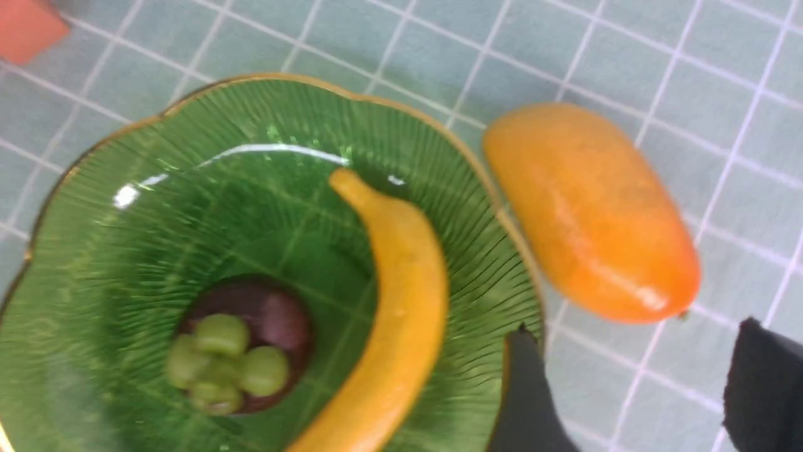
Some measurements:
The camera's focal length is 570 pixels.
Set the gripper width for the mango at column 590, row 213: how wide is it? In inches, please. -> 2.6 in
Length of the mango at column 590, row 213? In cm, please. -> 11.4 cm
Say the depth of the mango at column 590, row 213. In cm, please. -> 25.8 cm
